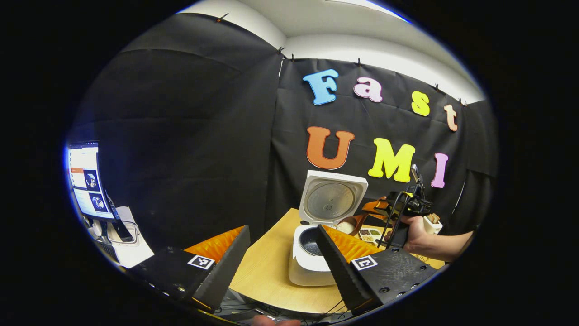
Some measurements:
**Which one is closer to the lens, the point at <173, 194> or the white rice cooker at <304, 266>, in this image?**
the white rice cooker at <304, 266>

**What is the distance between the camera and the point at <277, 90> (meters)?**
0.948 m

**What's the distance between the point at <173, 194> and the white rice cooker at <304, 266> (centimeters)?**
60.9 cm

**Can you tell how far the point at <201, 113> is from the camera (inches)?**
21.0 in

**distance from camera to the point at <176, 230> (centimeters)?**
47.7 cm

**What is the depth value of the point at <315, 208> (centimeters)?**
50.9 cm

